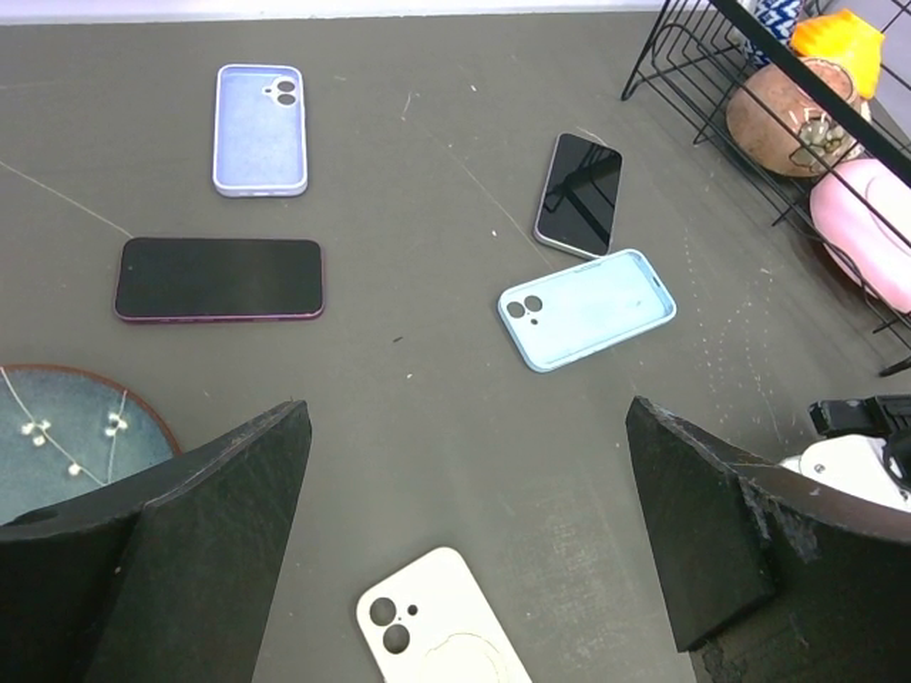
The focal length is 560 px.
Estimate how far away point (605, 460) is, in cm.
42.3
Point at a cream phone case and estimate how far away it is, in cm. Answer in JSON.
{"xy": [427, 626], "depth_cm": 34.2}
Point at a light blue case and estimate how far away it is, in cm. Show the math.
Position in the image: (588, 308)
Opposite edges: (571, 268), (603, 349)
Apparent size = sqrt((603 - 571)^2 + (349 - 268)^2) = 87 px
True size: about 7.9 cm
Distance from the camera = focal length * true size / apparent size = 560 * 7.9 / 87 = 50.9 cm
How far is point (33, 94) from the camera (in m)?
0.48
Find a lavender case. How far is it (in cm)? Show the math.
Position in the image: (259, 128)
Opposite edges: (214, 130), (305, 130)
Apparent size = 305 - 214 = 91 px
True size: about 7.9 cm
Distance from the camera = focal length * true size / apparent size = 560 * 7.9 / 91 = 48.6 cm
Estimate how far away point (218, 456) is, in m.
0.10
